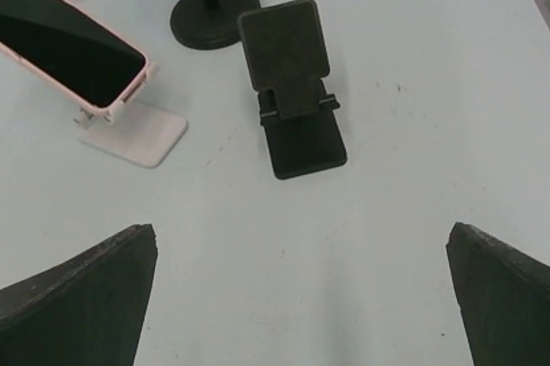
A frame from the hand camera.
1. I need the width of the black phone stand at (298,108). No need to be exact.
About 2 inches.
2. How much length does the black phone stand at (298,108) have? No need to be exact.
It's 6 inches long.
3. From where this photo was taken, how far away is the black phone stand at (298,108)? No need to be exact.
Somewhere near 18 inches.
